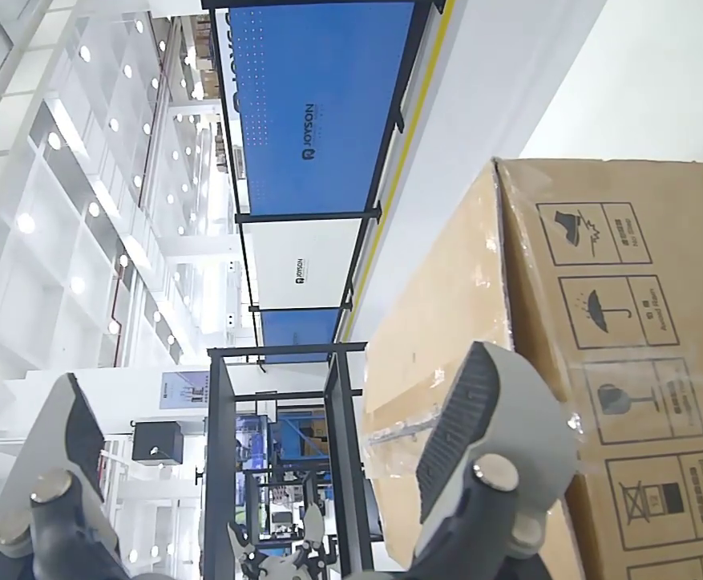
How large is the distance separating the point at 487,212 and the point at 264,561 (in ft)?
1.610

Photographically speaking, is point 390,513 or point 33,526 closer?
point 33,526

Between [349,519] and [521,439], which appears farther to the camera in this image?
[349,519]

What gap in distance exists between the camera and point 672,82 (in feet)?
0.928

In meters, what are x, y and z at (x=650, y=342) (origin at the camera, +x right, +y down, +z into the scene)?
(0.125, 0.023, 0.175)

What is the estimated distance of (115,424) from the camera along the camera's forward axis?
3.361m

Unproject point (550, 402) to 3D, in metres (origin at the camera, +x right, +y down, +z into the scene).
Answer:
(0.042, 0.025, 0.087)

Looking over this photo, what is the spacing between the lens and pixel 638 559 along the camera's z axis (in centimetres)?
14.1

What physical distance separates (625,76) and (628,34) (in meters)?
0.029

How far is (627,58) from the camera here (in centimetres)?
31.7

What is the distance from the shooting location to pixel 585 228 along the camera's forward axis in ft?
0.639

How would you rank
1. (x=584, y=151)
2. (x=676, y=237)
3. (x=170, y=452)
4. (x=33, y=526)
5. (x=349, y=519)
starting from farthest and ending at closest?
(x=170, y=452) → (x=349, y=519) → (x=584, y=151) → (x=676, y=237) → (x=33, y=526)

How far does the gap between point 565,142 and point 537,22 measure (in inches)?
54.20

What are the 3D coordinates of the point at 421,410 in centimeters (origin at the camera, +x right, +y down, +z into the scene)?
(5.1, 9.1, 28.8)

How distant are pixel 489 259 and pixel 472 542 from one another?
0.154 m

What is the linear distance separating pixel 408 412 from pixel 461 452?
0.240m

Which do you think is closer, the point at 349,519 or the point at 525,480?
the point at 525,480

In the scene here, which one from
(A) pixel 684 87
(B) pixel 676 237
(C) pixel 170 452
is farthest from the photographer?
(C) pixel 170 452

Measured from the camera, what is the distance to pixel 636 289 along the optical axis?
18.5 centimetres

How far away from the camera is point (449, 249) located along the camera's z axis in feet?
0.809

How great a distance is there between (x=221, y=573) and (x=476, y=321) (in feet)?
2.762

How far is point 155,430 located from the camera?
3.330m

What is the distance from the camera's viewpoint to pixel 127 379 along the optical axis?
355.1 cm
